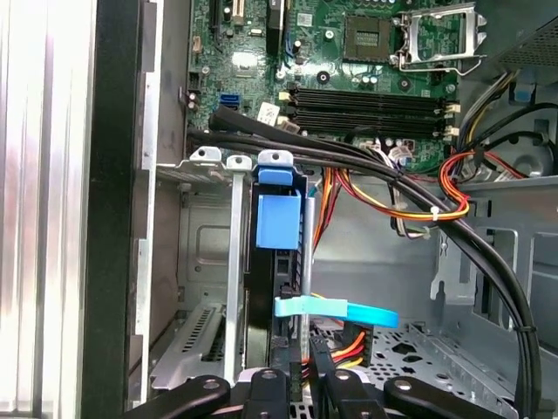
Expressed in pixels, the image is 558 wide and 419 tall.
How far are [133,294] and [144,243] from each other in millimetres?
24

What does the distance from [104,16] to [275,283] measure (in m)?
0.146

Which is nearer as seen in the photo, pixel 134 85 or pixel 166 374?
pixel 134 85

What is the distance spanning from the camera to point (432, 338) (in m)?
0.310

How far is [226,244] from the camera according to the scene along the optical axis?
326 mm

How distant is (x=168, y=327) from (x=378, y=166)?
0.670ft

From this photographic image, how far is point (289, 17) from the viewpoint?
1.022 feet

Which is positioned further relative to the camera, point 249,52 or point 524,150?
point 524,150

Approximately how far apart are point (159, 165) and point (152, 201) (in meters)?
0.018

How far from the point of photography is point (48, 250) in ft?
1.047

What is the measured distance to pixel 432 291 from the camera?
279 mm

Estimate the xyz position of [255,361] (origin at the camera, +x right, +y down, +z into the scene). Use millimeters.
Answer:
(-12, 76, 176)

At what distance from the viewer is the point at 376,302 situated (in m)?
0.337

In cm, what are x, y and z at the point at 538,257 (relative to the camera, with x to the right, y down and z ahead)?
(16.5, 2.8, 21.8)

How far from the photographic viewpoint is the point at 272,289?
0.177 metres

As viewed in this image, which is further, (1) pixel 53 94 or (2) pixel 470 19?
(1) pixel 53 94

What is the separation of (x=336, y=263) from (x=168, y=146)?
0.187 metres

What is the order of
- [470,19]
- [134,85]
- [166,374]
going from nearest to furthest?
[134,85] < [166,374] < [470,19]

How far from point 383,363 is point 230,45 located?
0.969 ft

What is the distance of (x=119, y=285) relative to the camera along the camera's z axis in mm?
152

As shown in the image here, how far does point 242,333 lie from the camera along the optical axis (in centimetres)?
17.8

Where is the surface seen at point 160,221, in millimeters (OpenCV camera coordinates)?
(-89, 6, 258)

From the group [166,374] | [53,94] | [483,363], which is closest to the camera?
[166,374]
